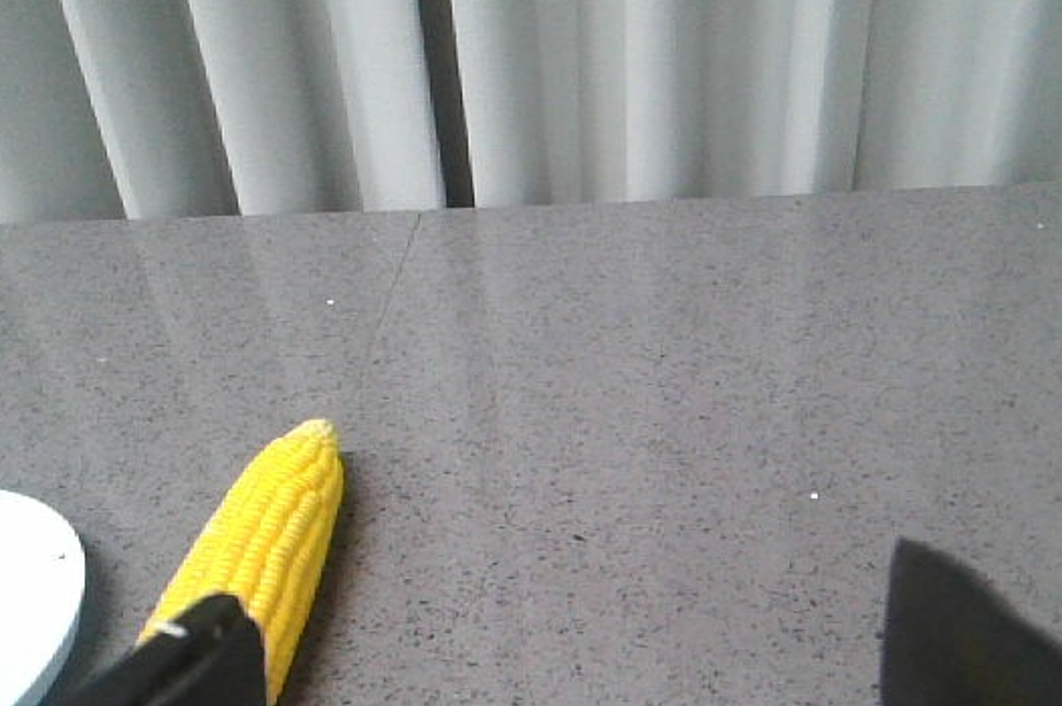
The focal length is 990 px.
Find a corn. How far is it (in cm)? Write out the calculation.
Pixel: (261, 539)
Endpoints: (210, 517), (320, 577)
Span in pixels = √((320 − 210)² + (577 − 517)²) = 125 px
Actual span ≈ 4.8 cm
Depth = focal length × actual span ÷ span in pixels = 990 × 4.8 ÷ 125 = 38.0 cm
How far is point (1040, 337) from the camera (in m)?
0.544
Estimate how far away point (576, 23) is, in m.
0.686
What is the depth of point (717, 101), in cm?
70.8
